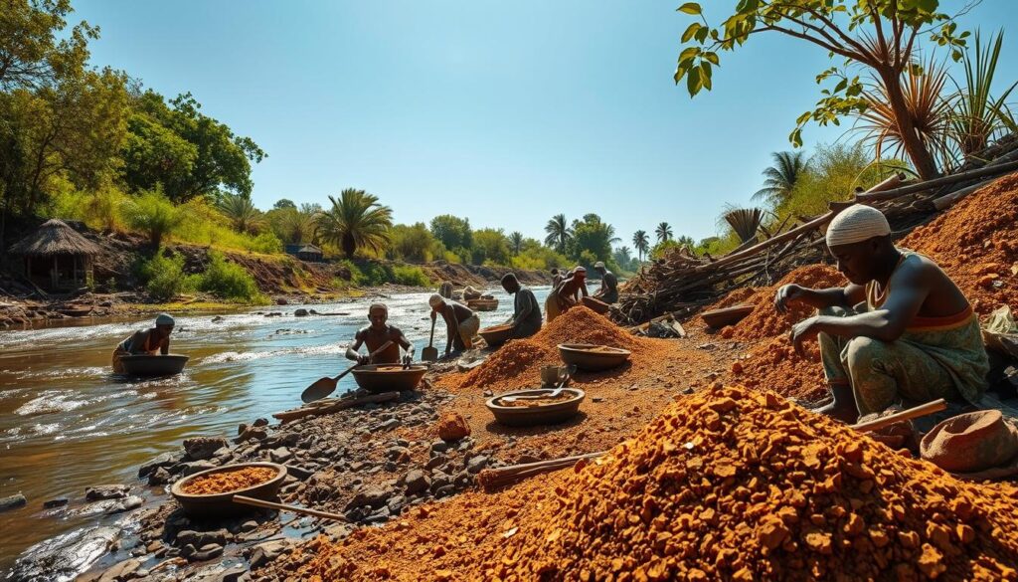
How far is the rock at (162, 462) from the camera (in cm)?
445.7
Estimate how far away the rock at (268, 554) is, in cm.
282.8
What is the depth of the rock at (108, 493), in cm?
387.3
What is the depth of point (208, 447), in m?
4.602
